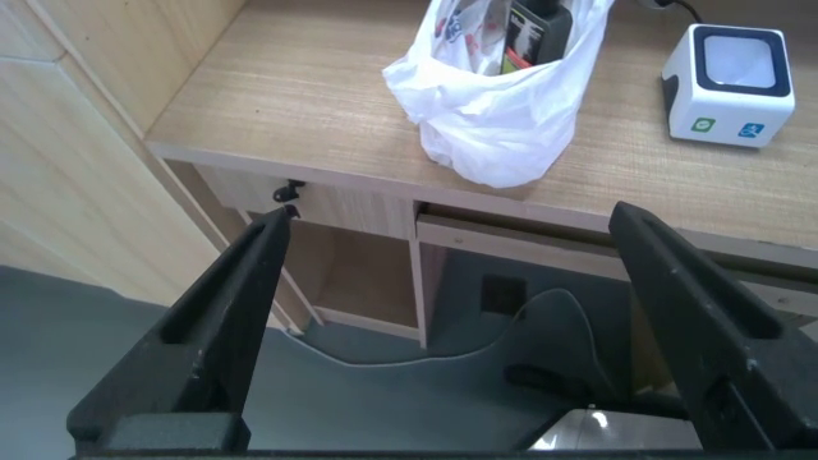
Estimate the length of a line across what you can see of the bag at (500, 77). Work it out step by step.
True span: about 16.5 cm
Opposite edges: (408, 49), (580, 102)
Span in the image = sqrt((580 - 408)^2 + (102 - 49)^2) = 180 px
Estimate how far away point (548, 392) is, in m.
0.95
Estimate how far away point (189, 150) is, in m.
0.47
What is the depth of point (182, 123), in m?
0.48
